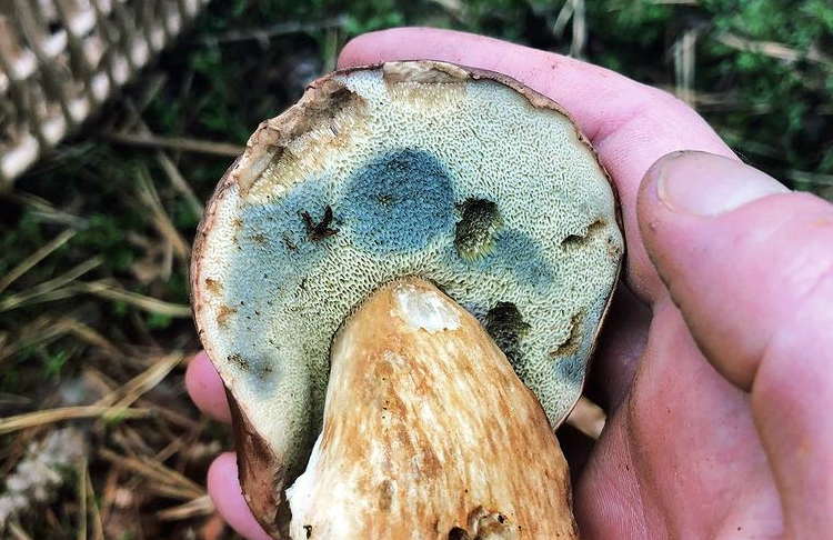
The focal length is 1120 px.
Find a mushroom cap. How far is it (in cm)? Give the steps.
Location: (394, 221)
Opposite edges: (194, 318), (598, 161)
Size in pixels = √((598 - 194)² + (318 - 161)²) = 433 px
Real size ≈ 6.3 cm
Depth = focal length · real size / size in pixels = 1120 · 6.3 / 433 = 16.3 cm
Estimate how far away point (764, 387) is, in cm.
14.0
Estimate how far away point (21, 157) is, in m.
0.22
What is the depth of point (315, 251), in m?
0.16
